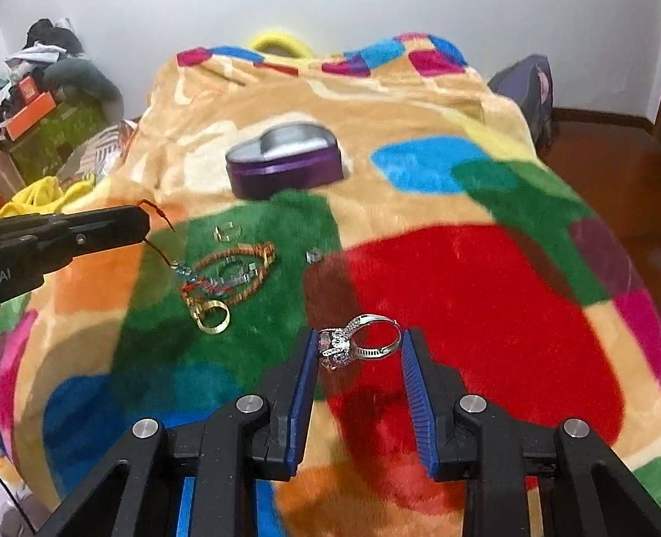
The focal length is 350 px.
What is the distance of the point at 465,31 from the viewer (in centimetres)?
114.5

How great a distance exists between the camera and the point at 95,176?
691mm

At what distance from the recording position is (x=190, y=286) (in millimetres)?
215

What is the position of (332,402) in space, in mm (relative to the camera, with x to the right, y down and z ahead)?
(0, 62, 152)

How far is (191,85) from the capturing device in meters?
0.641

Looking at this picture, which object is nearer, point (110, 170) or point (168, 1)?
point (110, 170)

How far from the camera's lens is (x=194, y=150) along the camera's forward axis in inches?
15.39

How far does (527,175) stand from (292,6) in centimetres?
137.9

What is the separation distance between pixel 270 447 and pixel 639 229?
138.9 cm

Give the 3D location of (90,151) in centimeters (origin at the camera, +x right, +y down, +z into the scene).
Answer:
(-88.1, -40.6, 98.9)

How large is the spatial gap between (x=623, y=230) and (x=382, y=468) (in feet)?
4.168

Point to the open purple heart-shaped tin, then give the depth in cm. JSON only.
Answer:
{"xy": [285, 163], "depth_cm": 26.2}

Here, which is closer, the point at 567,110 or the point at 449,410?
the point at 449,410

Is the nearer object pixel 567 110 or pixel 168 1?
pixel 168 1

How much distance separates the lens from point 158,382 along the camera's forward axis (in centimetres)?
16.0

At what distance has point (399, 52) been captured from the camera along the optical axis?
26.10 inches

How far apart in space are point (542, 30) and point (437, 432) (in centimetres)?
172.2

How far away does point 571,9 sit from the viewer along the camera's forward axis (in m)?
0.928

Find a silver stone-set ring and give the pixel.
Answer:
(361, 340)

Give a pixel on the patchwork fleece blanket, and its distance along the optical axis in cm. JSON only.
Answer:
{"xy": [479, 309], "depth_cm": 16.9}
